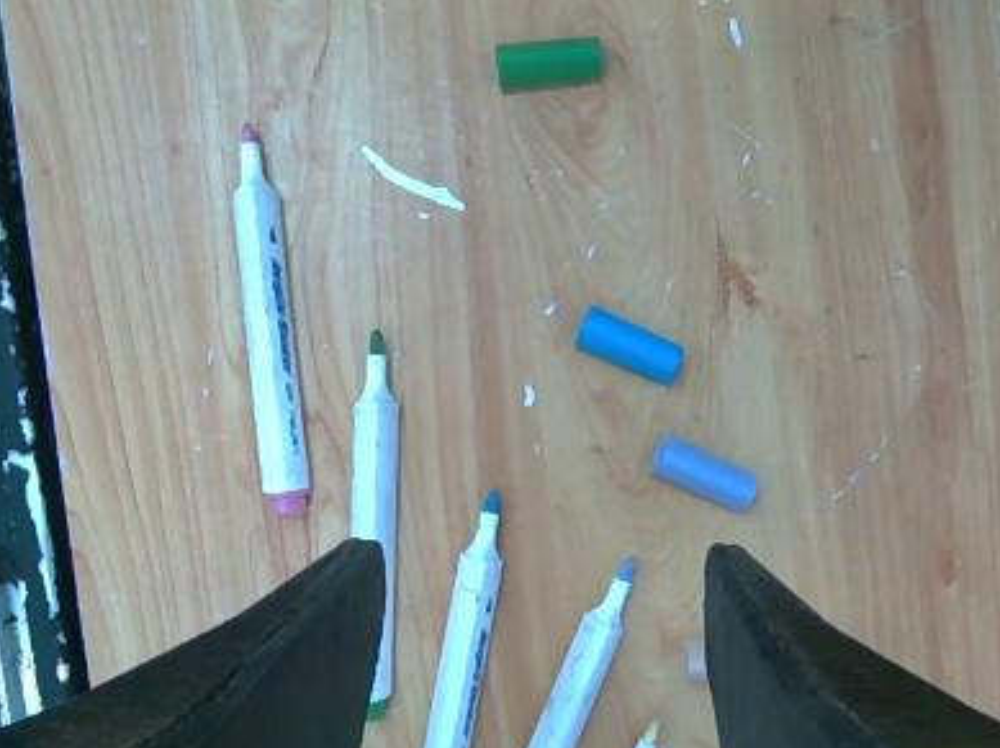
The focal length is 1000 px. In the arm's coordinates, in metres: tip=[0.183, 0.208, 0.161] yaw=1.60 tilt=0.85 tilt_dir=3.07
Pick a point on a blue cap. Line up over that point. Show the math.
Blue cap: pixel (628, 345)
Where the gripper would land: (505, 498)
Offset right in the picture ≈ 0.035 m
Offset up in the picture ≈ 0.045 m
Picture right, in the arm's axes = (cos(yaw), sin(yaw)) = (cos(1.60), sin(1.60)) = (-0.029, 1.000)
Picture up, in the arm's axes = (-sin(yaw), cos(yaw)) = (-1.000, -0.029)
Move = offset right × picture right + offset up × picture up = 0.035 × (-0.029, 1.000) + 0.045 × (-1.000, -0.029) = (-0.046, 0.034) m
New position = tip + move = (0.183, 0.208) + (-0.046, 0.034) = (0.137, 0.242) m
Length of the move = √((-0.046)² + 0.034²) = 0.057 m
Already lined up (within 0.02 m)? 0.057 ≥ 0.02, so no
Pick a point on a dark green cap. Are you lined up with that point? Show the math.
Dark green cap: pixel (543, 62)
Where the gripper would land: (505, 498)
Offset right in the picture ≈ 0.011 m
Offset up in the picture ≈ 0.126 m
Picture right, in the arm's axes = (cos(yaw), sin(yaw)) = (cos(1.60), sin(1.60)) = (-0.029, 1.000)
Picture up, in the arm's axes = (-sin(yaw), cos(yaw)) = (-1.000, -0.029)
Move = offset right × picture right + offset up × picture up = 0.011 × (-0.029, 1.000) + 0.126 × (-1.000, -0.029) = (-0.126, 0.007) m
New position = tip + move = (0.183, 0.208) + (-0.126, 0.007) = (0.057, 0.215) m
Length of the move = √((-0.126)² + 0.007²) = 0.126 m
Lined up (within 0.02 m)? 0.126 ≥ 0.02, so no
